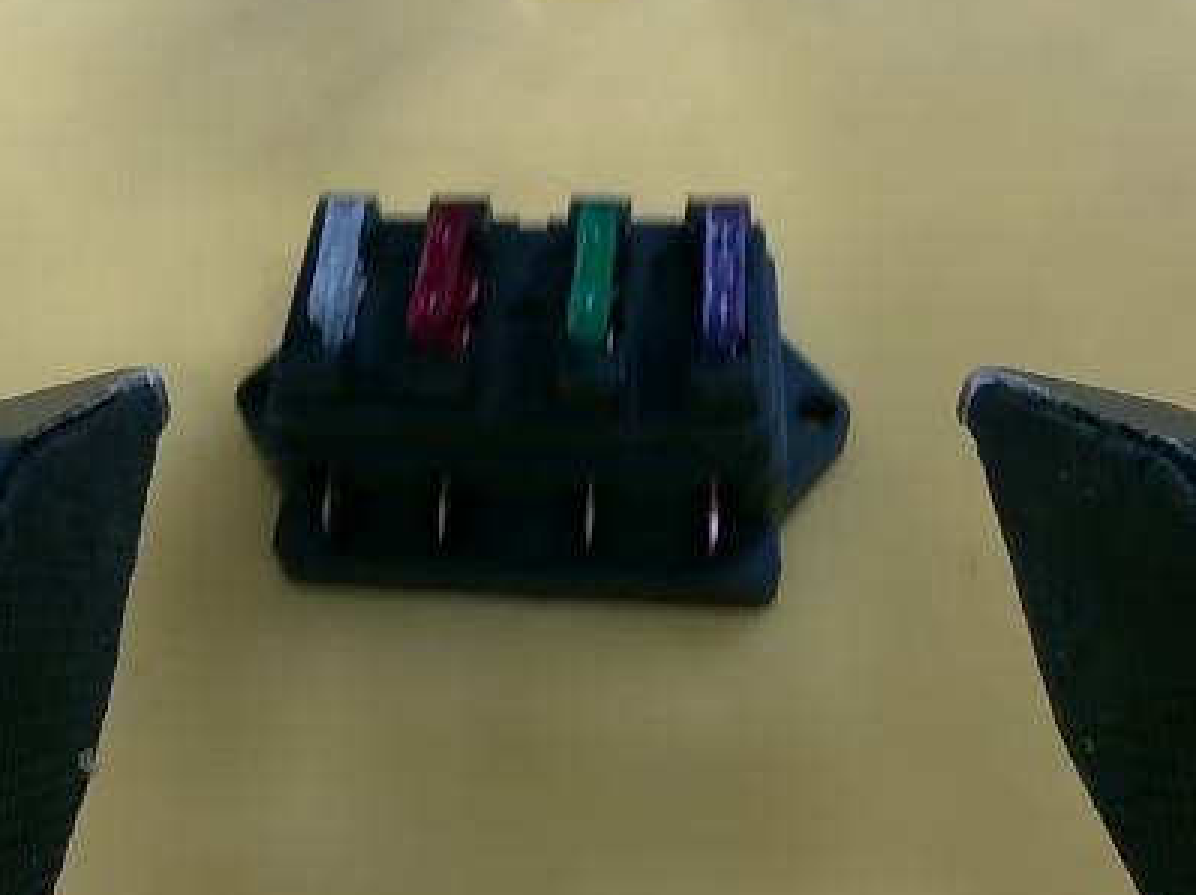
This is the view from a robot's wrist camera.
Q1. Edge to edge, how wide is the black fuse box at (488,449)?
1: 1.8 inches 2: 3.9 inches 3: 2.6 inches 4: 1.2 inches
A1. 1

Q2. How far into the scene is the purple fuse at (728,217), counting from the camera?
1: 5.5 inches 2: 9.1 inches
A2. 1

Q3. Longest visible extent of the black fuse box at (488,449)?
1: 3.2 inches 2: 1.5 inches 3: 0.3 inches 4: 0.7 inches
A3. 1

